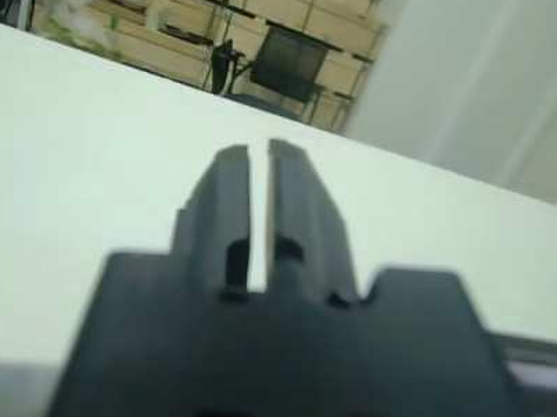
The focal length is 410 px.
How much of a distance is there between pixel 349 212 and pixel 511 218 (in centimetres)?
35.4

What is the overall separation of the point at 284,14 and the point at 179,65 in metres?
0.679

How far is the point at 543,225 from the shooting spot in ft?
2.154

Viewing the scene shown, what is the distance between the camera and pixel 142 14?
7.543ft

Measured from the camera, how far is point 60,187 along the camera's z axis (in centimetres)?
24.1

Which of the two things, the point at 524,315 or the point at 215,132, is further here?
the point at 215,132

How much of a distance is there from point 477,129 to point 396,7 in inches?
34.77

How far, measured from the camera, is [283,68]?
222.9 centimetres

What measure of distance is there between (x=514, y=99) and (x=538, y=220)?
7.094 feet

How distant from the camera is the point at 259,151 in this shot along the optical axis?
45.8 cm

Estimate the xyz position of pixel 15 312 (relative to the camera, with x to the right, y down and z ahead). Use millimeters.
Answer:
(-100, 40, 153)

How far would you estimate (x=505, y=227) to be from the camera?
55.5 cm

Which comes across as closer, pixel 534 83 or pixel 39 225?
pixel 39 225

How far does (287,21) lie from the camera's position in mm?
2328

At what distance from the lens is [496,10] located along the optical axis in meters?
2.270

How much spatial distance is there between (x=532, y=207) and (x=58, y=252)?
80.6cm

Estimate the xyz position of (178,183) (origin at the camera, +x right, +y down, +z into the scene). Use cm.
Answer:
(-7.6, -1.9, 30.6)

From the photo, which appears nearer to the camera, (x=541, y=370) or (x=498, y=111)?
(x=541, y=370)

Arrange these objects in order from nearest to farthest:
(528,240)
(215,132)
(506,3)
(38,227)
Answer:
1. (38,227)
2. (215,132)
3. (528,240)
4. (506,3)

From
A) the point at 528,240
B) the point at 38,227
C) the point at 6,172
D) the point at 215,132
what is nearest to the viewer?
the point at 38,227

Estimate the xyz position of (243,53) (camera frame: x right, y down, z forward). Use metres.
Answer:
(-0.202, -0.891, 2.290)

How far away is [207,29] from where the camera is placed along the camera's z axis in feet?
7.899

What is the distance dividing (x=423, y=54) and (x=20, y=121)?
8.003 feet
